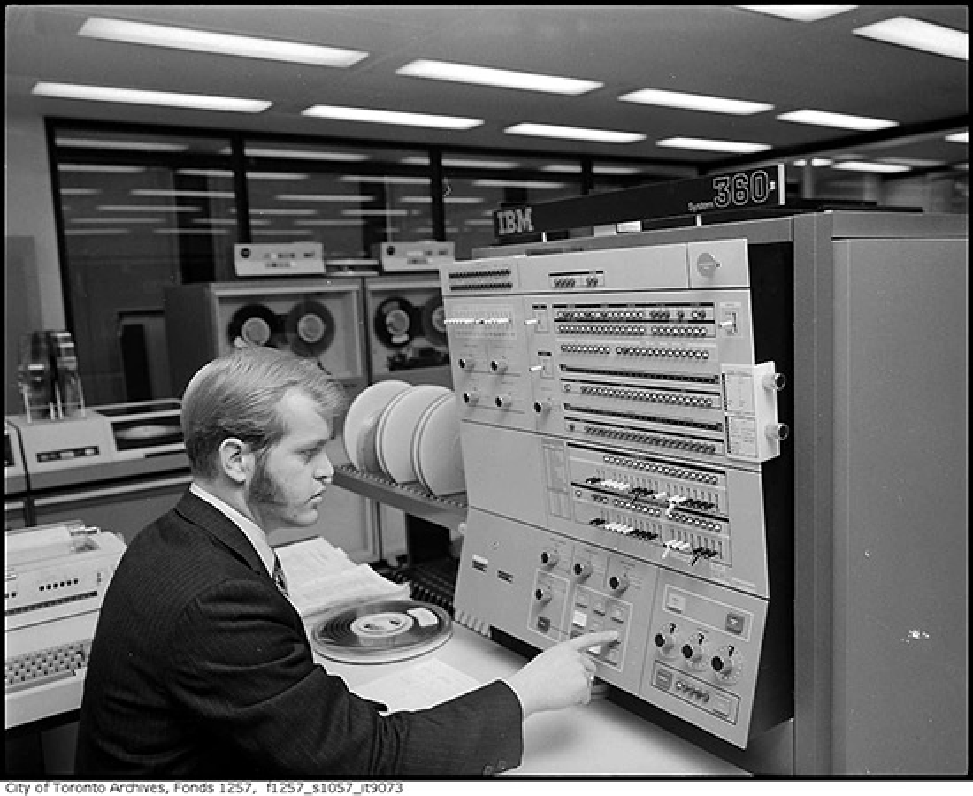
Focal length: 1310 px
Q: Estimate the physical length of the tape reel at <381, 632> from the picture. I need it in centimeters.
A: 28.9 cm
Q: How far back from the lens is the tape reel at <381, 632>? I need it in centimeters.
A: 268.1 cm
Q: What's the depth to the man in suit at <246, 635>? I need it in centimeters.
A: 195.4 cm
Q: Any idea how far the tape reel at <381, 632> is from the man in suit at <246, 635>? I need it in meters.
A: 0.752 m
